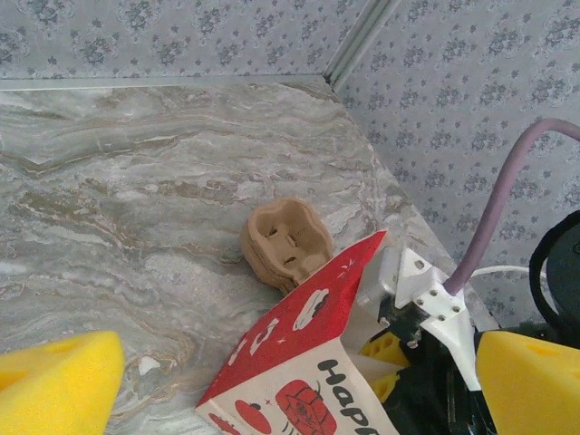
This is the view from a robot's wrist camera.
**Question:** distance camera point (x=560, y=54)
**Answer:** 56.8 centimetres

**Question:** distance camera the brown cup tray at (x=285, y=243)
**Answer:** 49.9 centimetres

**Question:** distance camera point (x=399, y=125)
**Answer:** 81.7 centimetres

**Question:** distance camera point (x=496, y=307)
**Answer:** 74.9 centimetres

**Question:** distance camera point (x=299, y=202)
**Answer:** 49.0 centimetres

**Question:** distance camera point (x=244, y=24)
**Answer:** 63.8 centimetres

